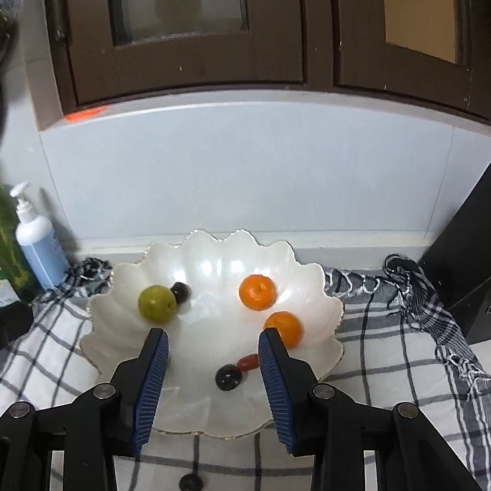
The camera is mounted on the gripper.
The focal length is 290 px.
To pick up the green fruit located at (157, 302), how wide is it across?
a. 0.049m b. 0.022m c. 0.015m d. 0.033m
a
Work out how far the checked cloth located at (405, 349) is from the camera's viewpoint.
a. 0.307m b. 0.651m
a
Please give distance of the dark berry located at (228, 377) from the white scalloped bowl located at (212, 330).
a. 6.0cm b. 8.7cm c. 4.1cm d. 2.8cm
b
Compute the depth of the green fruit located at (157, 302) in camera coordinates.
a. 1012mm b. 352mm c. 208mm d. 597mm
b
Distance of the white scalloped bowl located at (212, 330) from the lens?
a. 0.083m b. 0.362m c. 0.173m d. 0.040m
b
